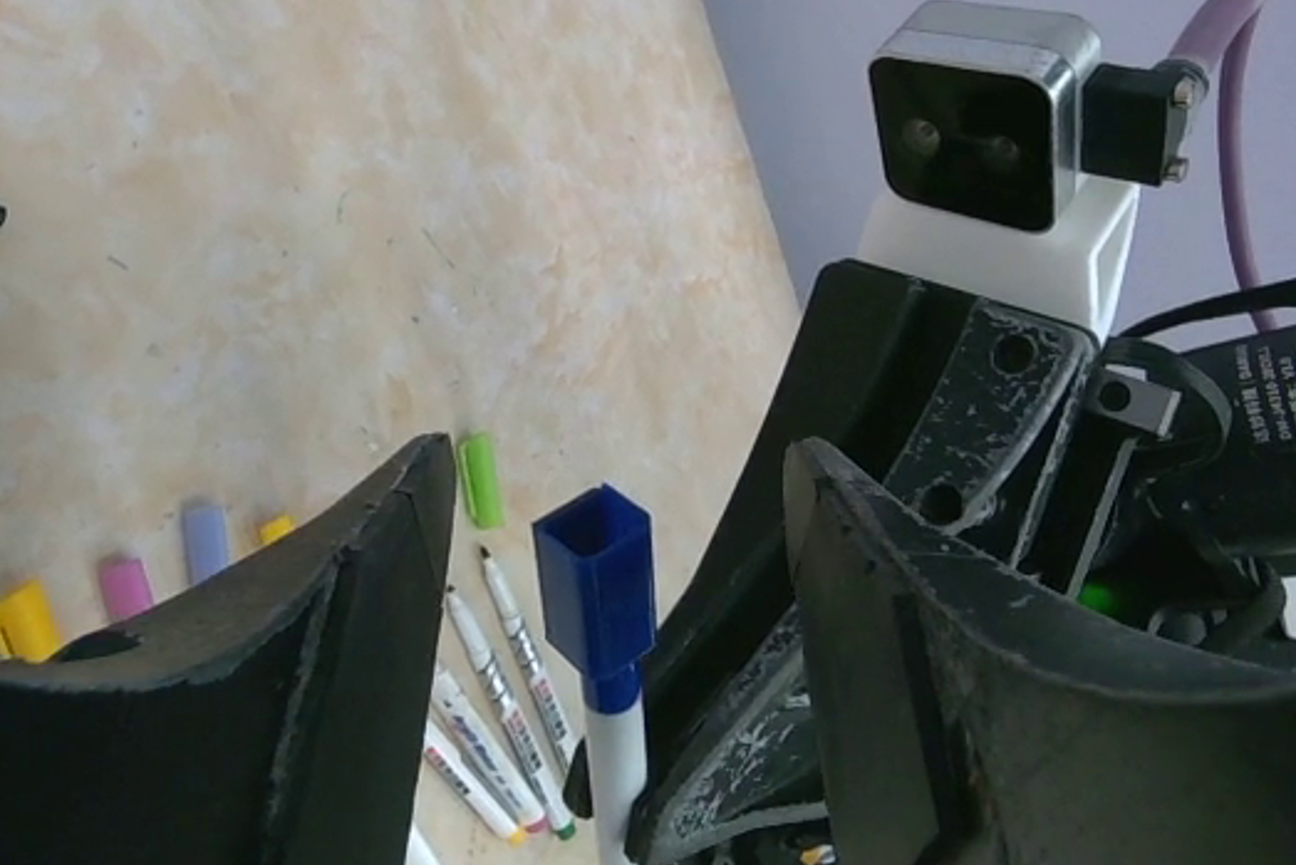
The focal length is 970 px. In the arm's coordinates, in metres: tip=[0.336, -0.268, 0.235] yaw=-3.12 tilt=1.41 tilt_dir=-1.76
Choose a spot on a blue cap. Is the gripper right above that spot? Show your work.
Blue cap: pixel (595, 546)
Spot straight below the gripper: (38, 604)
Offset right in the image ≈ -0.011 m, after correcting for the viewing angle (in raw pixels, the point is right of the landing spot)
Offset up in the image ≈ -0.016 m, after correcting for the viewing angle (in raw pixels, the point is above the landing spot)
Image right, in the arm's axes = (cos(yaw), sin(yaw)) = (cos(-3.12), sin(-3.12)) = (-1.000, -0.022)
Image up, in the arm's axes = (-sin(yaw), cos(yaw)) = (0.022, -1.000)
Move = offset right × image right + offset up × image up = -0.011 × (-1.000, -0.022) + (-0.016) × (0.022, -1.000) = (0.011, 0.016) m
Goal = tip + move = (0.336, -0.268) + (0.011, 0.016) = (0.347, -0.252) m
Distance to move = √(0.011² + 0.016²) = 0.019 m
Lined up (within 0.02 m)? 0.019 < 0.02, so yes
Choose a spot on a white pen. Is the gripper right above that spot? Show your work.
White pen: pixel (481, 653)
Spot straight below the gripper: (38, 604)
Offset right in the image ≈ 0.183 m
Offset up in the image ≈ 0.006 m, after correcting for the viewing angle (in raw pixels, the point is below the landing spot)
Image right, in the arm's axes = (cos(yaw), sin(yaw)) = (cos(-3.12), sin(-3.12)) = (-1.000, -0.022)
Image up, in the arm's axes = (-sin(yaw), cos(yaw)) = (0.022, -1.000)
Move = offset right × image right + offset up × image up = 0.183 × (-1.000, -0.022) + 0.006 × (0.022, -1.000) = (-0.183, -0.010) m
Goal = tip + move = (0.336, -0.268) + (-0.183, -0.010) = (0.153, -0.278) m
Distance to move = √((-0.183)² + (-0.010)²) = 0.183 m
Lined up (within 0.02 m)? 0.183 ≥ 0.02, so no
